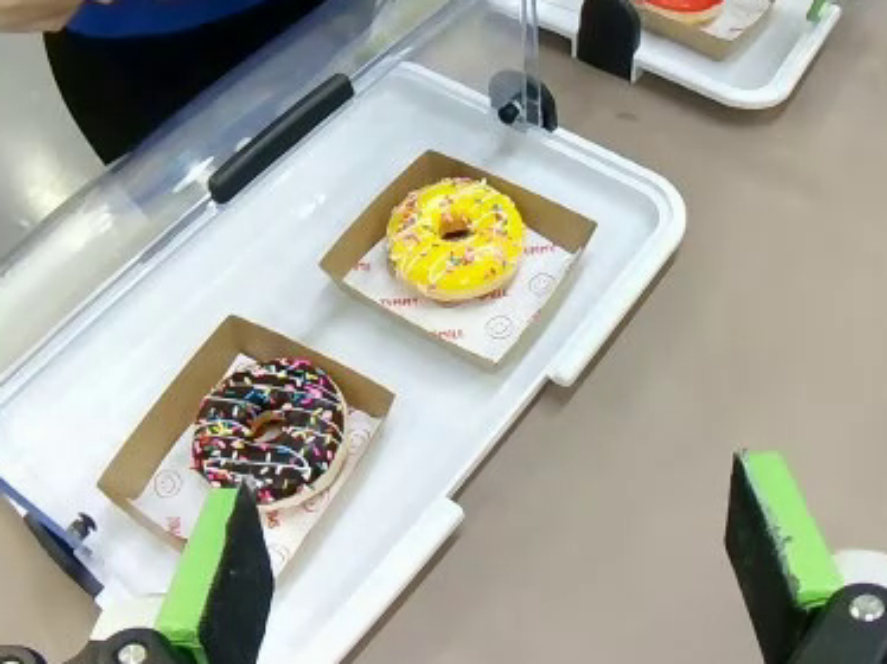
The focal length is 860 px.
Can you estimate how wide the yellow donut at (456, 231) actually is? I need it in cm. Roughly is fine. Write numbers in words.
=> Nine centimetres.
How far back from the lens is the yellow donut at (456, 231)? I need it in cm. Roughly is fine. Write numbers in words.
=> Fifty-eight centimetres.
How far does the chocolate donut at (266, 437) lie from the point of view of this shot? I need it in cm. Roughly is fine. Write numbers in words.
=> Forty-seven centimetres.
